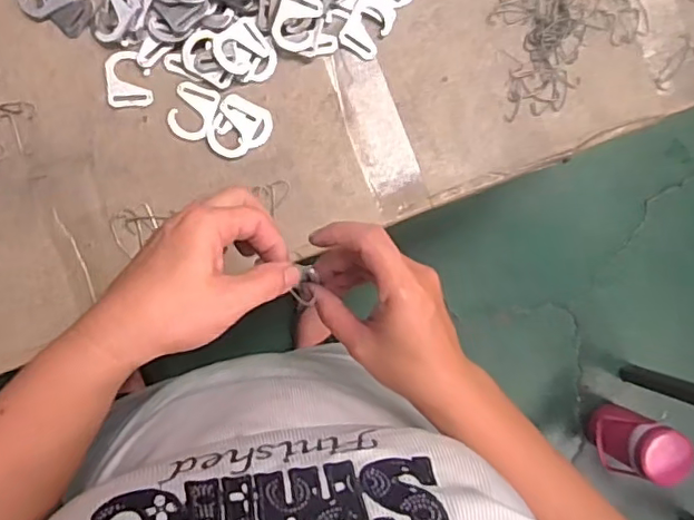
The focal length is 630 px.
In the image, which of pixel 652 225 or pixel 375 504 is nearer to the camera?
pixel 375 504

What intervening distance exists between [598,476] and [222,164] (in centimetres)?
119.6

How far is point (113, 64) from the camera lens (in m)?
0.49

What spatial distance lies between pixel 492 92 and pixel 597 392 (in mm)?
1039

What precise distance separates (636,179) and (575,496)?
1156mm

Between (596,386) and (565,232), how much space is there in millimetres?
346

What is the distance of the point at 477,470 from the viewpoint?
0.32m

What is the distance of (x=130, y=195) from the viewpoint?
499 millimetres

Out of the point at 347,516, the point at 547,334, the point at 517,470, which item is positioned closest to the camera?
the point at 347,516

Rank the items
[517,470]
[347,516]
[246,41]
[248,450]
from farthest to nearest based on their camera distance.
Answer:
[246,41]
[517,470]
[248,450]
[347,516]

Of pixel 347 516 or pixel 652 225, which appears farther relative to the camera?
pixel 652 225

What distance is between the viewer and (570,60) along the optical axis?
1.799 feet

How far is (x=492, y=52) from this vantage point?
0.54m

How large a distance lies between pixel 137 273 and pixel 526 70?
0.38m

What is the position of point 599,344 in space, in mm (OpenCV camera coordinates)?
(569, 190, 1421)

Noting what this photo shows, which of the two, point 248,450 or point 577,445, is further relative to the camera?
point 577,445

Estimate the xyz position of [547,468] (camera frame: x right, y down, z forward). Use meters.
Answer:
(0.126, 0.131, 0.399)

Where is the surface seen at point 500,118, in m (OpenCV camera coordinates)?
(0.133, -0.123, 0.543)

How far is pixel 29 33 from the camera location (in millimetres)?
485

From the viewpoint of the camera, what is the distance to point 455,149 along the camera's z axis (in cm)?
53.6

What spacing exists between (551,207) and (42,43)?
113.2cm

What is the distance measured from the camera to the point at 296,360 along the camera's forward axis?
48.9cm

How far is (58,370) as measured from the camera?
307 mm
